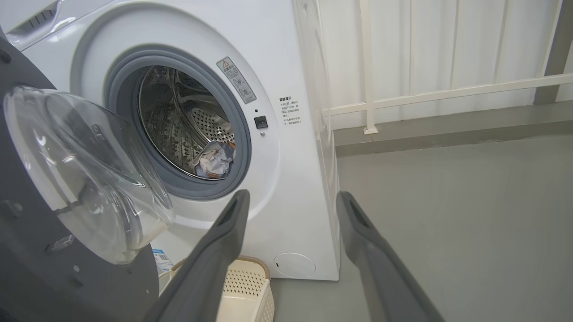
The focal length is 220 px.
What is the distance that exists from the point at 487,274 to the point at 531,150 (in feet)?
2.426

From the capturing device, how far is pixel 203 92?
681mm

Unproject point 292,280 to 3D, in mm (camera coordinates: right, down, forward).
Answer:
(16, 323, 589)

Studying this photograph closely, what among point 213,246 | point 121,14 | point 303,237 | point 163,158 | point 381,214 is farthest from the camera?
point 381,214

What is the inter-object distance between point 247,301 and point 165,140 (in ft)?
1.687

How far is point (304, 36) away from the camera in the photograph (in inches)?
13.10

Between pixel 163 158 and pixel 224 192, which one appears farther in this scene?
pixel 163 158

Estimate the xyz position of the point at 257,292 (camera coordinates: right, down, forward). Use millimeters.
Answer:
(-73, 324, 535)

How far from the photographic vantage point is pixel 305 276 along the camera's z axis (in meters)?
0.537

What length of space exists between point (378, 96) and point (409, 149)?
31.0 centimetres

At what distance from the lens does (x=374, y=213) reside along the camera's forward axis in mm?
751

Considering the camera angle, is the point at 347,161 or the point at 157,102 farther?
the point at 347,161

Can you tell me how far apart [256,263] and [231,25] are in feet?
1.536

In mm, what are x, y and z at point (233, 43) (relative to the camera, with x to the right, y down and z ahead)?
(-78, -175, 321)

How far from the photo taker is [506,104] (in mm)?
1042

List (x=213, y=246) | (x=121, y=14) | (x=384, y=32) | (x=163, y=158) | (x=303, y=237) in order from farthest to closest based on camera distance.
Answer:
(x=384, y=32)
(x=163, y=158)
(x=303, y=237)
(x=121, y=14)
(x=213, y=246)

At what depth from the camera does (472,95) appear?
1050mm

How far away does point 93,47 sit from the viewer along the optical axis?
14.84 inches

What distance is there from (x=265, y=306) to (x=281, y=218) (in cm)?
17.9

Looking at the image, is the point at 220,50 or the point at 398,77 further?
the point at 398,77

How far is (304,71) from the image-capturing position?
0.327m

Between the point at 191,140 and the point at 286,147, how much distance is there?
50.5 centimetres

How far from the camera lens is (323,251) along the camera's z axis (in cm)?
48.6
